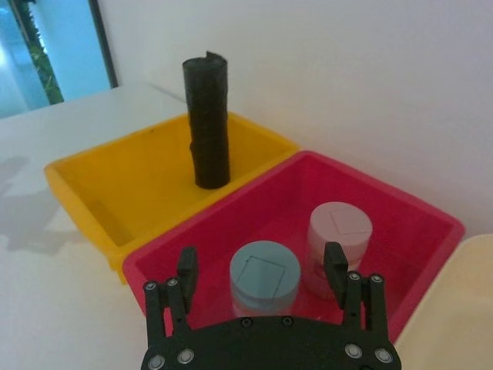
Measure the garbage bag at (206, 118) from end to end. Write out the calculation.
Real size ≈ 15.9 cm
Edge pixels: (205, 56), (208, 189)
Size in pixels = √((208 - 205)² + (189 - 56)²) = 133 px
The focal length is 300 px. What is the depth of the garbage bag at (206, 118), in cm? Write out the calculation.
Distance from the camera = focal length · real size / size in pixels = 300 · 15.9 / 133 = 35.9 cm
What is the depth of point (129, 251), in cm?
23.7
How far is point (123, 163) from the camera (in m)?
0.376
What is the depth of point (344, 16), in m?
0.314
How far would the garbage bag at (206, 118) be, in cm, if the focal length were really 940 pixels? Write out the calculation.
Distance from the camera = focal length · real size / size in pixels = 940 · 15.9 / 133 = 112.4 cm
